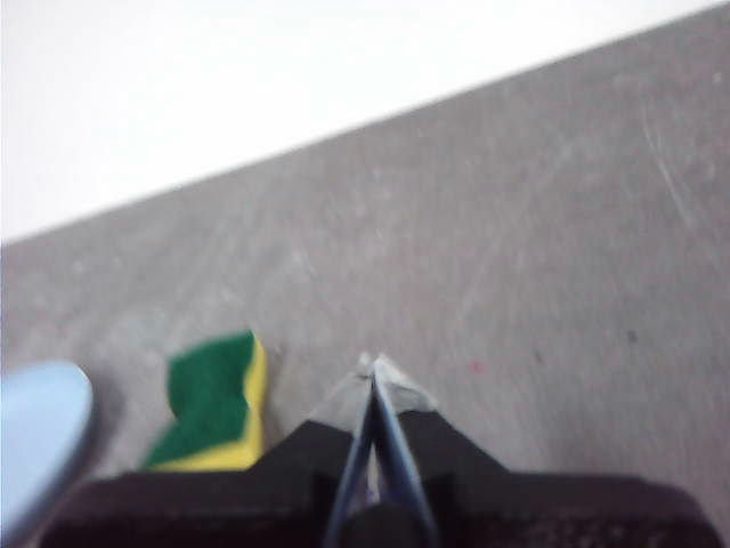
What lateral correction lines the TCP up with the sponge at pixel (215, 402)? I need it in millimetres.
left 102 millimetres
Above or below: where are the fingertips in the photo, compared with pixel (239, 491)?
above
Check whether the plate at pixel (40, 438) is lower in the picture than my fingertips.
yes
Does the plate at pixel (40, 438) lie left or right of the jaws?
left
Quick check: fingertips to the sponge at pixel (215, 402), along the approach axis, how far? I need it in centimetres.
approx. 16.3 centimetres
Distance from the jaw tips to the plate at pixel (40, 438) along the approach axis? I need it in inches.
approx. 8.4 inches
